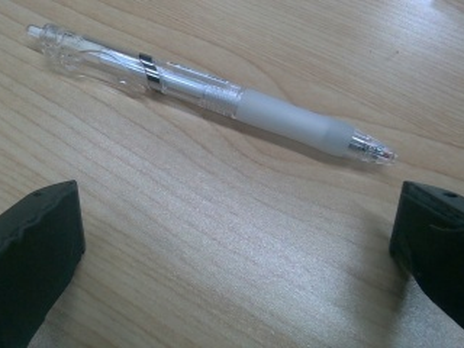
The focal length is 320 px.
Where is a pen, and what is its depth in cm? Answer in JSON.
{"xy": [206, 90], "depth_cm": 11.4}
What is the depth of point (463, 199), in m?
0.073
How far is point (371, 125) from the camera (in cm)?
11.7
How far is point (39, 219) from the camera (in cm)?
6.5
